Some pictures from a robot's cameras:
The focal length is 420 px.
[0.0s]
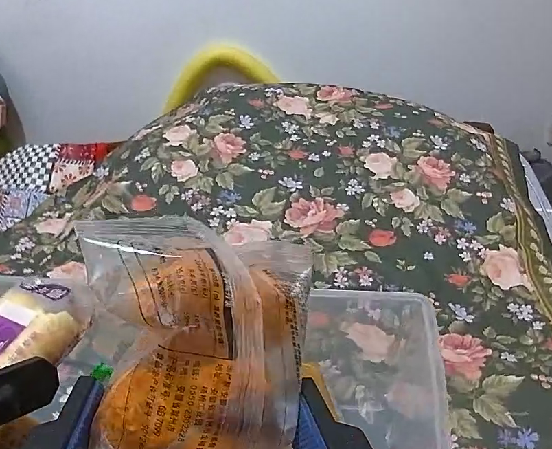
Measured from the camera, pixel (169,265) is 99 millimetres away.
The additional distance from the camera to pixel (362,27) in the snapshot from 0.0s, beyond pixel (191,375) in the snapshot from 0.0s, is 1198 millimetres.
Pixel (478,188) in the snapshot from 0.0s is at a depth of 465 millimetres.
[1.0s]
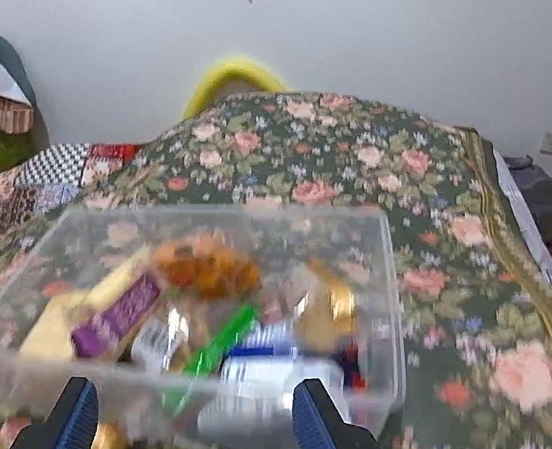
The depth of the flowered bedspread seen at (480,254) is 439 millimetres.
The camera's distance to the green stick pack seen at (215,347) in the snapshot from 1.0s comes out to 238 millimetres.
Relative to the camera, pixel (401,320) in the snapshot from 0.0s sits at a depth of 181 millimetres.
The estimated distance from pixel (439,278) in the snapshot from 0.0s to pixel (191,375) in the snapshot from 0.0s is 331 millimetres.
